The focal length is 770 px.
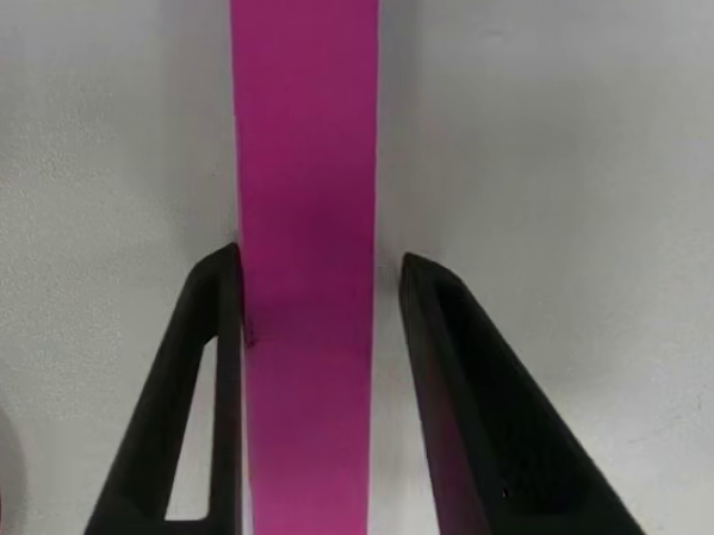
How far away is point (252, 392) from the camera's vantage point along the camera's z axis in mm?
116

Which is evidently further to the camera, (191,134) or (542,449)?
(191,134)

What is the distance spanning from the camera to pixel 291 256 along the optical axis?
0.11 m

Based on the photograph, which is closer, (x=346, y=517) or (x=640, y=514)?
(x=346, y=517)

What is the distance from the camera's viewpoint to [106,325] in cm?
12.3

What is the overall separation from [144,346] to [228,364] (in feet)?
0.11

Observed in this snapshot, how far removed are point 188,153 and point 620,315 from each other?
3.06 inches

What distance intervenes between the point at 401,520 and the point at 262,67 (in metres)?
0.09

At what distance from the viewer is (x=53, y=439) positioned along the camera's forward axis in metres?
0.13

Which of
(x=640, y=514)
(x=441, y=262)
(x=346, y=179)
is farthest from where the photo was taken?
(x=640, y=514)

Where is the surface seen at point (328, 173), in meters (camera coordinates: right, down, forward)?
(-0.004, -0.013, 0.108)

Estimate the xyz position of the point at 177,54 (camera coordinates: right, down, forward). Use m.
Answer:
(-0.027, -0.031, 0.112)

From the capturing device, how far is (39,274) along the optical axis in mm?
119

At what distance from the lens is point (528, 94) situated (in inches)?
4.81

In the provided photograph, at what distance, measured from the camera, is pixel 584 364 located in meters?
0.14

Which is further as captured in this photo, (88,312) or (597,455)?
(597,455)

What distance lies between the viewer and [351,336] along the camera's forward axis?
0.379ft

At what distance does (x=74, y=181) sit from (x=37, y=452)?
0.05 metres

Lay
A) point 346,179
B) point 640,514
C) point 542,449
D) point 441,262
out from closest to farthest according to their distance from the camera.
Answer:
point 542,449
point 346,179
point 441,262
point 640,514

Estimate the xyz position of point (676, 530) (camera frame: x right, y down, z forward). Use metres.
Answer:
(0.062, 0.052, 0.155)

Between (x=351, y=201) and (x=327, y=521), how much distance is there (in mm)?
53

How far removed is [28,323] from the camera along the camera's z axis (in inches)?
4.76

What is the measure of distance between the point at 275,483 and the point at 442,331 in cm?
4.0
